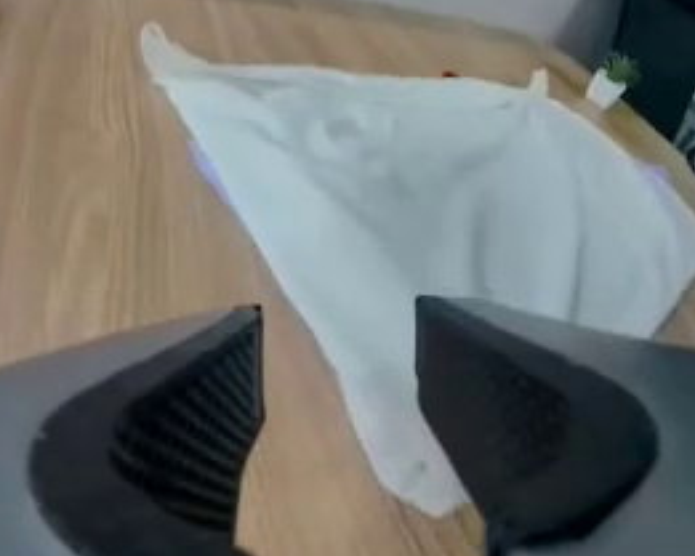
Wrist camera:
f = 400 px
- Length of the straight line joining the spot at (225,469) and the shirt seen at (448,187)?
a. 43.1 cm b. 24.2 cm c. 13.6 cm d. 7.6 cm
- b. 24.2 cm
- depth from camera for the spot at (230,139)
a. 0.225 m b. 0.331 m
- a. 0.225 m
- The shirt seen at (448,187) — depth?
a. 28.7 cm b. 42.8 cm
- a. 28.7 cm
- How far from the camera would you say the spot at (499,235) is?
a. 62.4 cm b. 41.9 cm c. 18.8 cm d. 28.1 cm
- d. 28.1 cm
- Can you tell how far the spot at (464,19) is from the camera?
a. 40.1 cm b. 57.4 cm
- b. 57.4 cm
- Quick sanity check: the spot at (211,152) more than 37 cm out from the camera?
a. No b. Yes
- a. No
